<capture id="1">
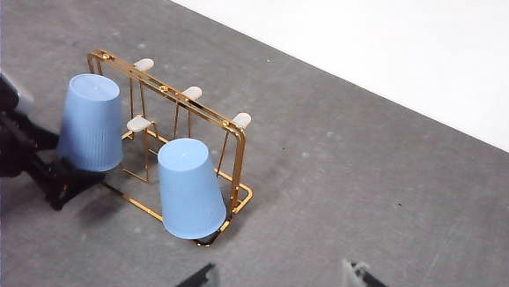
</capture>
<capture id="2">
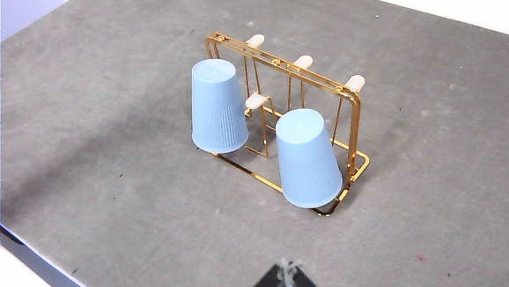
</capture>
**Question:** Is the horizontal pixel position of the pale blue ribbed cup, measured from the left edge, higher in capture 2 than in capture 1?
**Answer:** yes

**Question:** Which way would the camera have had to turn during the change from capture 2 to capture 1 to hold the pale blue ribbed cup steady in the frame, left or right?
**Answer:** left

